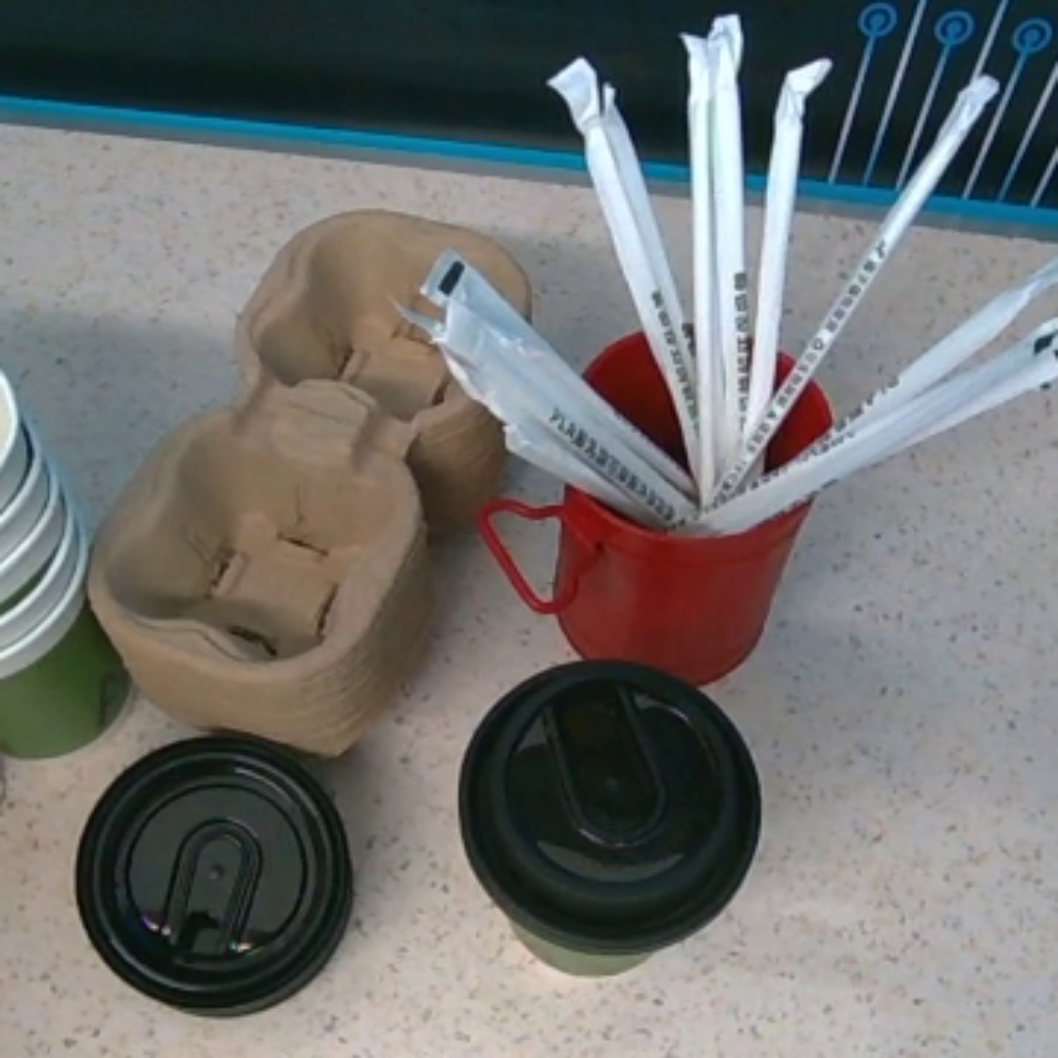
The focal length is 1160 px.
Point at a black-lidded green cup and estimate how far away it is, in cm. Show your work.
Location: (606, 815)
Edge pixels: (526, 683), (692, 933)
Apparent span = sqrt((692 - 526)^2 + (933 - 683)^2) = 300 px
Physical span: about 8.6 cm
Depth = focal length * physical span / apparent span = 1160 * 8.6 / 300 = 33.3 cm
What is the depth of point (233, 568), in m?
0.431
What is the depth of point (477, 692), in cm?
47.7
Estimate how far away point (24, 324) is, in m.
0.583
